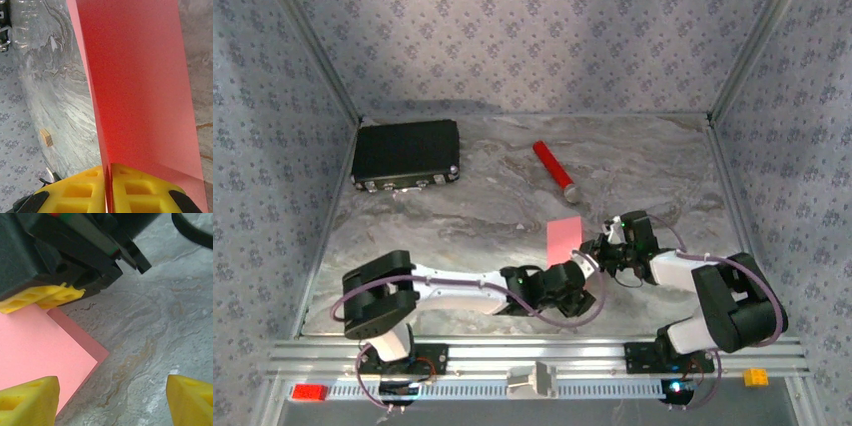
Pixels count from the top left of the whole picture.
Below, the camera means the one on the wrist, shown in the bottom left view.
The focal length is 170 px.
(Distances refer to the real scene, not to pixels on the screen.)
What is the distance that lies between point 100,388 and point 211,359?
0.111m

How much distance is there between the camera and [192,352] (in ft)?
0.549

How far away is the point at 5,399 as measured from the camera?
7.1cm

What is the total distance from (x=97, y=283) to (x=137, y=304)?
81mm

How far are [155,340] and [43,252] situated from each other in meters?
0.127

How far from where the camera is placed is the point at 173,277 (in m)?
0.189

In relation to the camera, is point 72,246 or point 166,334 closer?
point 72,246

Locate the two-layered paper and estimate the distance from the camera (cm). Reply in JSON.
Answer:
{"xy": [14, 346], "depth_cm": 12.6}

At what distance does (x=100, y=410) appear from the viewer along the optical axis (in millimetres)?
148

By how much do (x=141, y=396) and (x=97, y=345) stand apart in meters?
0.059

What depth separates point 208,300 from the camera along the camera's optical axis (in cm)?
18.4

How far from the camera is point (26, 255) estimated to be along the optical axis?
78 mm

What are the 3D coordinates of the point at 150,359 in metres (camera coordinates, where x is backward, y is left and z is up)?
(-0.162, -0.041, -0.038)

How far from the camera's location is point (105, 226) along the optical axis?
0.071m

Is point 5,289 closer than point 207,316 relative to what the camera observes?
Yes

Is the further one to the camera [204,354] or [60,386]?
[204,354]

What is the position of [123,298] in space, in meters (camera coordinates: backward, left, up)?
(-0.177, -0.018, 0.021)

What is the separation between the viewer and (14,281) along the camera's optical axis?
0.267 feet
